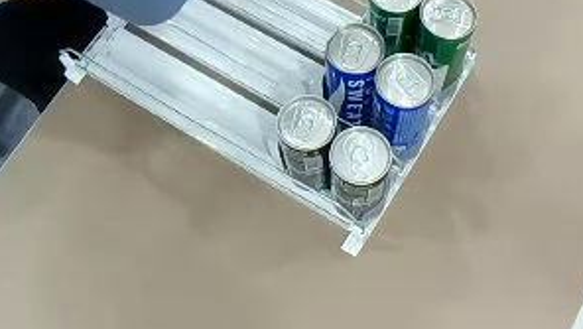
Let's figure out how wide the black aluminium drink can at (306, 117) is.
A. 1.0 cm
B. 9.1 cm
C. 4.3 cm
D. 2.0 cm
C
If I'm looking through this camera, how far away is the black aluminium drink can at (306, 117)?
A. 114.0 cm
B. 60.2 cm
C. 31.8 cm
B
